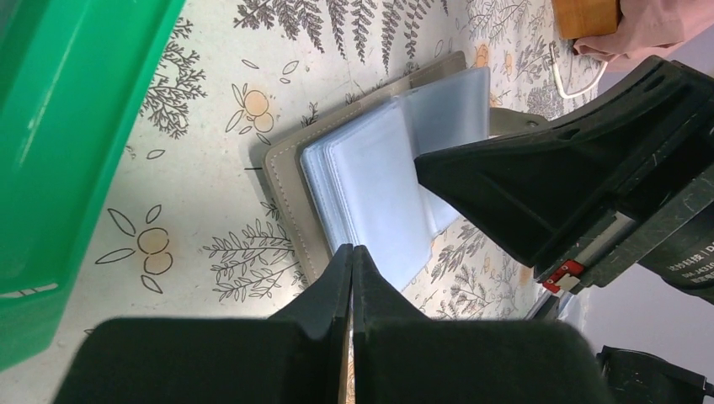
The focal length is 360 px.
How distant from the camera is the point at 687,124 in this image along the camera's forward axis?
0.420 feet

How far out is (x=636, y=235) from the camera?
14.2cm

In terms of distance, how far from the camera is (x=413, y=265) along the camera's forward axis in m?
0.204

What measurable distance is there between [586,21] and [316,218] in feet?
1.078

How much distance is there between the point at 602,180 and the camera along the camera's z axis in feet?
0.489

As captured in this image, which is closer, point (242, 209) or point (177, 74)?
point (177, 74)

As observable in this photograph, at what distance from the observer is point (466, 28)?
23.3cm

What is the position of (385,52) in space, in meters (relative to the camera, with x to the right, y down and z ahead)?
(0.013, -0.078, 0.183)

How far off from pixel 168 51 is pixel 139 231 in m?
0.058

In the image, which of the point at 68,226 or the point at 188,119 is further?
the point at 188,119

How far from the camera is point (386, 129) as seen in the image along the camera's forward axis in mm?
168

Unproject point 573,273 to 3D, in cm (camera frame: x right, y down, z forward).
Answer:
(9.7, 3.1, 16.3)

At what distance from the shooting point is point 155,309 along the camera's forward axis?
12.2 centimetres

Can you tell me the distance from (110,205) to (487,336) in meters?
0.116

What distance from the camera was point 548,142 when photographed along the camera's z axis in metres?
0.157

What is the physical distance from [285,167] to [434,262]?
0.140 m

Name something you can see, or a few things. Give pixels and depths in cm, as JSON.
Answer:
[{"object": "card holder", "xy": [370, 177], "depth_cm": 16.6}]

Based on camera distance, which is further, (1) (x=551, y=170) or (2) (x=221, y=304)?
(1) (x=551, y=170)
